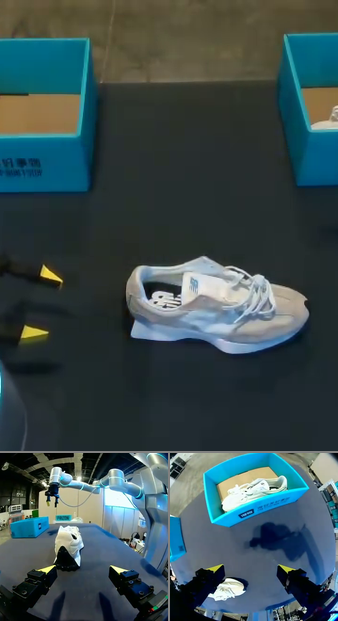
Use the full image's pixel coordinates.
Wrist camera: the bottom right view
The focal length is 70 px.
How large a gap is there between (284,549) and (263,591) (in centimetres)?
26.3

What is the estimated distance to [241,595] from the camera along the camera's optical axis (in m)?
0.345

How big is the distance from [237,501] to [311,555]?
0.463m

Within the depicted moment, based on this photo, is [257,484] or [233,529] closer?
[257,484]

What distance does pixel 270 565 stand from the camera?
1.086 ft

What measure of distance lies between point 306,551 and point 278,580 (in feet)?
0.707

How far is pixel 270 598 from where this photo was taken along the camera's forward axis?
33.6 cm

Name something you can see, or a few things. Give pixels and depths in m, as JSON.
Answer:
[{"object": "blue shoebox", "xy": [249, 512], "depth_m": 0.254}]

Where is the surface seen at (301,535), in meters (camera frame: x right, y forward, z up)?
(0.243, 0.318, 0.008)

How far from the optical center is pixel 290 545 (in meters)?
0.323

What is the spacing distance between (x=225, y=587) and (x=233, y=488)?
434 mm

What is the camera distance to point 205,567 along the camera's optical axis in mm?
352

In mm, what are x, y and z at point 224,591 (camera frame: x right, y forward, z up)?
(-135, 254, -256)

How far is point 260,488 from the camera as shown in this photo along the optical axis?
0.666 ft

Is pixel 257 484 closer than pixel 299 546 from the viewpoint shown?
Yes

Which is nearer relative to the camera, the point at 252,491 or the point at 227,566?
the point at 252,491

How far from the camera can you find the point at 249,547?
0.333 m
